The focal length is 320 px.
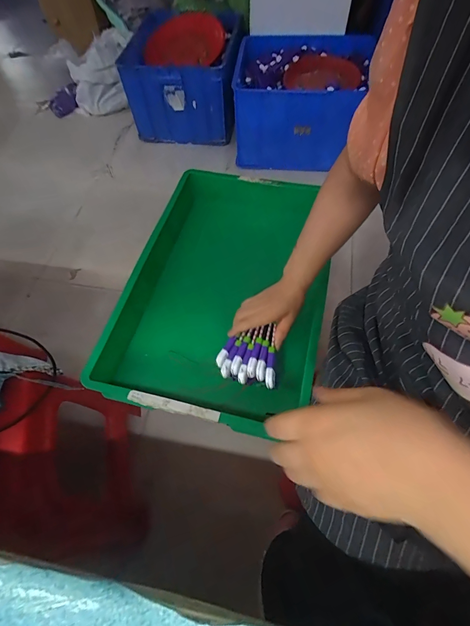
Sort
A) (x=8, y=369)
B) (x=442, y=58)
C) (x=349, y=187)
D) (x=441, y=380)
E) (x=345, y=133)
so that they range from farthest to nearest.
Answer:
(x=345, y=133)
(x=8, y=369)
(x=349, y=187)
(x=441, y=380)
(x=442, y=58)

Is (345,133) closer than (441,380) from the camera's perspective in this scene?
No

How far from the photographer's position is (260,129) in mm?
1362

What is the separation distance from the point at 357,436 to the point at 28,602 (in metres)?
0.238

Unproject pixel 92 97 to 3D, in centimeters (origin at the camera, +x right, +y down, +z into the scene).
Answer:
(-75.7, -114.0, 170.1)

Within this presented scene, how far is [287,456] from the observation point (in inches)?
9.51

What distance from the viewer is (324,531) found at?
359 millimetres

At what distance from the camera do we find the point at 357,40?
1.389m

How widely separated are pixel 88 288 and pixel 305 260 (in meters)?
1.008

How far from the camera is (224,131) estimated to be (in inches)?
61.85

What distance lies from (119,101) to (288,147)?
1.042 m

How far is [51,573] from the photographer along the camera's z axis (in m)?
0.218

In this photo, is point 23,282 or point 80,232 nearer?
point 23,282

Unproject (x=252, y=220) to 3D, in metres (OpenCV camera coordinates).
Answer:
(0.041, -0.220, 0.763)

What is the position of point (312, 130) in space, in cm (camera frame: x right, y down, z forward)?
(33.7, -79.8, 140.2)

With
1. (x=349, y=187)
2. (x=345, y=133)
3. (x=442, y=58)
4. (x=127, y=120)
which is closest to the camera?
(x=442, y=58)

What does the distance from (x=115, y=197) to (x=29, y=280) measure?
0.571 m

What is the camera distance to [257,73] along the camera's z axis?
139.5 cm

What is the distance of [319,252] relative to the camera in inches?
20.15

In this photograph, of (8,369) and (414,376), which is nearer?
(414,376)

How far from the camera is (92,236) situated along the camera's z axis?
1520 millimetres

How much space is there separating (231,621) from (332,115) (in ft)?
5.402

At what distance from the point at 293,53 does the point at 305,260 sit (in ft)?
4.632
